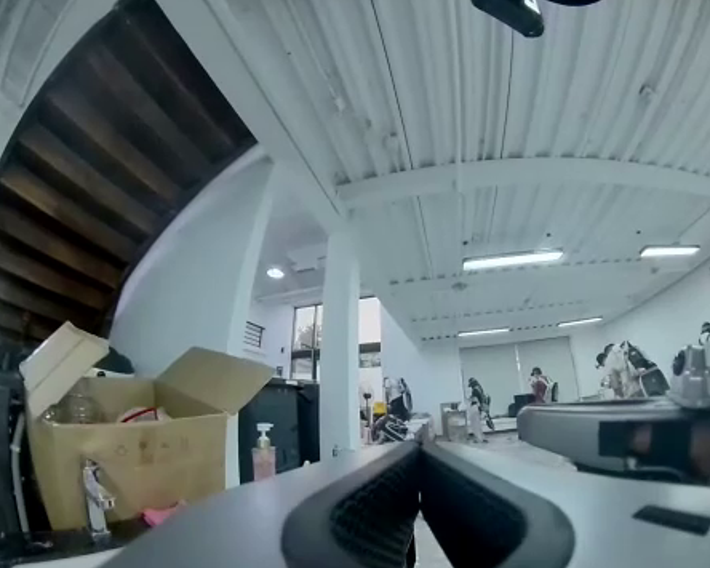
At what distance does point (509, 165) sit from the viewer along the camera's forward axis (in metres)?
1.600

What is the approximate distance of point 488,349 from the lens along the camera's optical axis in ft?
16.302

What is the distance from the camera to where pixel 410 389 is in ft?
17.711

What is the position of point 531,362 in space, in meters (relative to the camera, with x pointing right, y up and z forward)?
(4.070, -1.745, 4.430)

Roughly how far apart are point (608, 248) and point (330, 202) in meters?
3.657

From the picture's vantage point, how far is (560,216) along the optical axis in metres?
2.029

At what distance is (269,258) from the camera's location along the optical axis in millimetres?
6769

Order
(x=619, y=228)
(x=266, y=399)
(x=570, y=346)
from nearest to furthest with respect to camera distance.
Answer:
1. (x=266, y=399)
2. (x=619, y=228)
3. (x=570, y=346)

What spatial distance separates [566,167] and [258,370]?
8.101 feet

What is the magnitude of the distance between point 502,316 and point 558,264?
1.758 m

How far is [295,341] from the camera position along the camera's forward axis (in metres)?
7.221

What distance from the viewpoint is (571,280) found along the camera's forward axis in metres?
3.013

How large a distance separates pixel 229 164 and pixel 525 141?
6.944ft

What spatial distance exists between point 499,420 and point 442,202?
5184mm

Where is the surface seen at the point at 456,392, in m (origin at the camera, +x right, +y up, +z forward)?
(2.357, -2.569, 4.966)

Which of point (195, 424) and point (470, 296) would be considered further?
point (470, 296)

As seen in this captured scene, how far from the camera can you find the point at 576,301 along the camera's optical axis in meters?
3.633

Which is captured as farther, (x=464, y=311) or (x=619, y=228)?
(x=464, y=311)

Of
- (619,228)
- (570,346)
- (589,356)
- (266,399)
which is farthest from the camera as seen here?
(570,346)

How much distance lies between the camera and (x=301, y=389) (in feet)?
5.495

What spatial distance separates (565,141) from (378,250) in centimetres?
217.3

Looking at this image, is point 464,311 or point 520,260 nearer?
point 520,260

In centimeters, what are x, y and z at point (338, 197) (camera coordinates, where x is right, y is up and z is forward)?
(-14.8, 70.4, 198.5)
